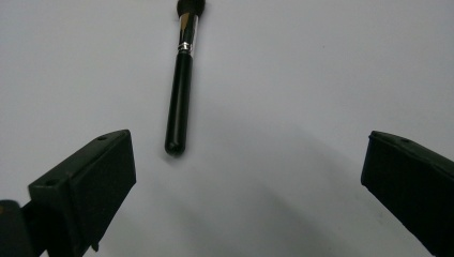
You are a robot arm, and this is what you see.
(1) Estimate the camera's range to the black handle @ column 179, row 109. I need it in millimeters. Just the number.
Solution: 139
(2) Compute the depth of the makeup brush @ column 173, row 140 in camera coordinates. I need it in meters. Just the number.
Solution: 0.128
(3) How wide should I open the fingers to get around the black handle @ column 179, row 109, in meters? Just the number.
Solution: 0.010
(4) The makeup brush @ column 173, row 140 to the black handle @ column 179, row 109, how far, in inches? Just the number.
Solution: 0.8
